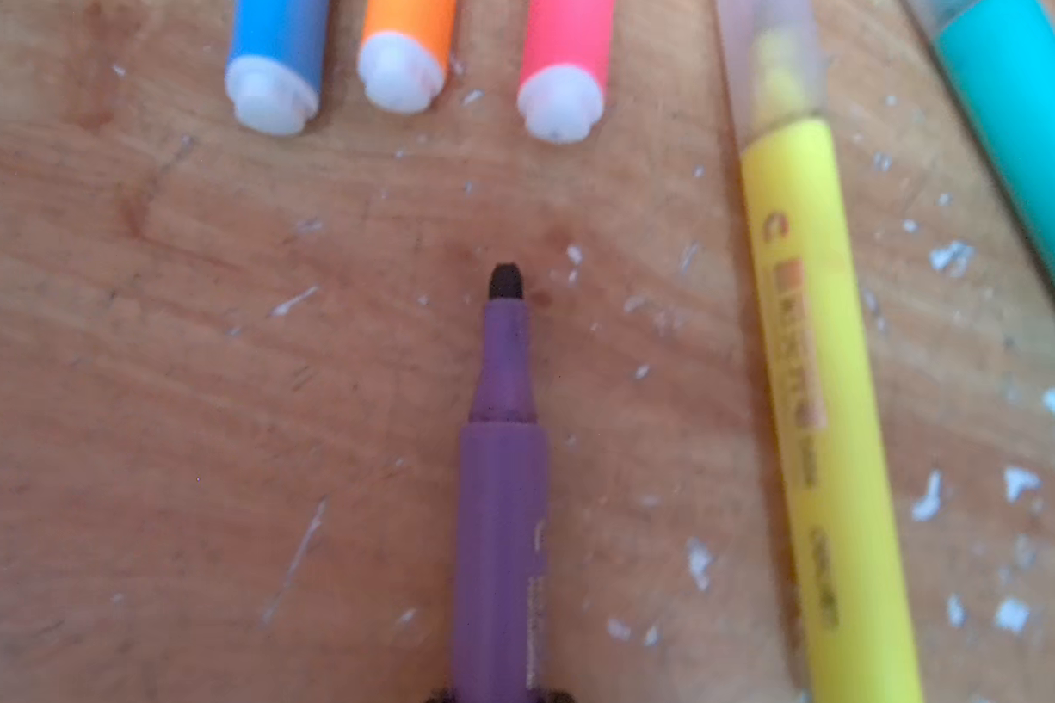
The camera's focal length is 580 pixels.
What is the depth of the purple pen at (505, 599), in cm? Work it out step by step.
Physical size ≈ 1.3 cm
Opposite edges: (454, 598), (539, 601)
Size in pixels = √((539 - 454)² + (601 - 598)²) = 85 px
Depth = focal length · physical size / size in pixels = 580 · 1.3 / 85 = 8.9 cm
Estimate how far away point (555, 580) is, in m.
0.10
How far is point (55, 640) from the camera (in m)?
0.10
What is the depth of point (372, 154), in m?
0.11
